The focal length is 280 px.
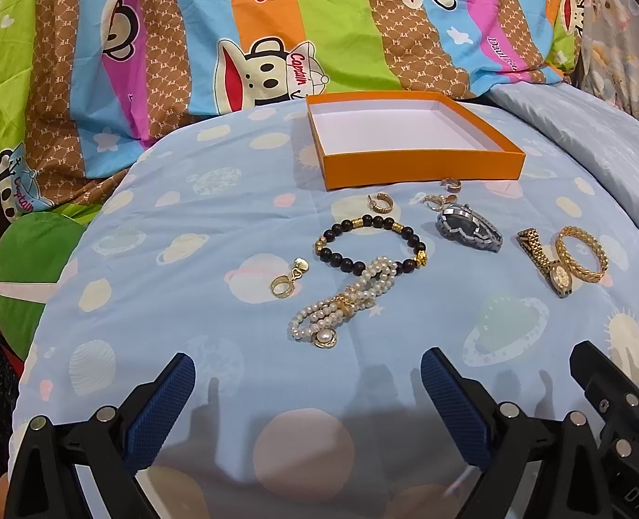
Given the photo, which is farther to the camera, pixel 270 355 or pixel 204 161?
pixel 204 161

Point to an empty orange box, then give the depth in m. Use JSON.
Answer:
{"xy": [421, 172], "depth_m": 0.229}

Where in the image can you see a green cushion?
[34, 257]

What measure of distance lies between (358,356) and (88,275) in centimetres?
24.1

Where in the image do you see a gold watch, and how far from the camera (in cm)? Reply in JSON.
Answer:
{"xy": [548, 262], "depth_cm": 16.1}

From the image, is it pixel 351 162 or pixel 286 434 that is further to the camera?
pixel 351 162

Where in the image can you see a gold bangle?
(580, 255)

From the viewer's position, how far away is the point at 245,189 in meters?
0.251

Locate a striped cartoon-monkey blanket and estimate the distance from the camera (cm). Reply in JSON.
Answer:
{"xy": [260, 40], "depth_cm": 41.6}

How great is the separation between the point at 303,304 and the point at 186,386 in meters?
0.083

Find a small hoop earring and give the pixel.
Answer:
(381, 203)

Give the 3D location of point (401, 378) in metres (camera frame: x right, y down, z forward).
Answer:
(0.042, 0.059, 0.129)

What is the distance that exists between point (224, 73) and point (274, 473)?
58.8cm

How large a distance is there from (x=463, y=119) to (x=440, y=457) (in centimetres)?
37.7

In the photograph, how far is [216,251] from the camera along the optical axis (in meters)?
0.200

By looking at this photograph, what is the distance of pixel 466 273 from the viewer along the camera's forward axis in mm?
167

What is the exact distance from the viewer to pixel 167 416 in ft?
0.257

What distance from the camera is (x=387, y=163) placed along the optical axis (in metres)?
0.221

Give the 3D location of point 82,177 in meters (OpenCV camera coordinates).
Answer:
(-0.472, -0.172, 0.407)

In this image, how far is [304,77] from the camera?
453 mm

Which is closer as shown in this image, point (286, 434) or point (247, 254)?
point (286, 434)

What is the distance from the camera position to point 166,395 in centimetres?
8.0

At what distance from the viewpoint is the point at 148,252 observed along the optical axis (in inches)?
8.18
